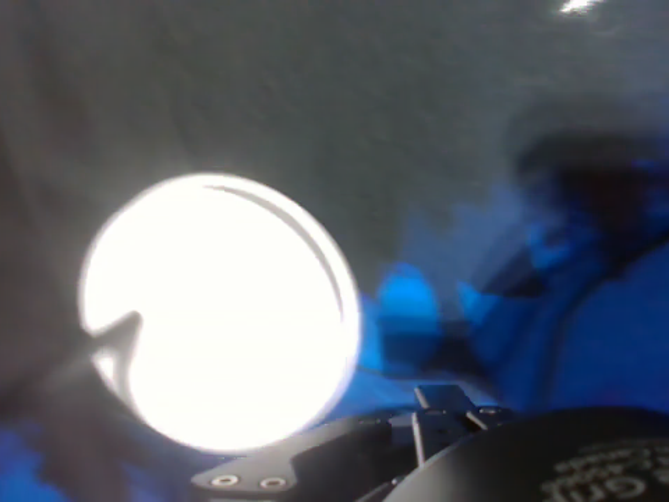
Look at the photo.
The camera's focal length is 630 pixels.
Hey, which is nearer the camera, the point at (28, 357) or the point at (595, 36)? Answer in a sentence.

That's the point at (595, 36).

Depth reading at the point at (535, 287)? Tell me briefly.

0.274 m.

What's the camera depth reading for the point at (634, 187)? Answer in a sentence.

I'd estimate 0.251 m.

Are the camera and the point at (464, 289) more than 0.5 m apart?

Nope.

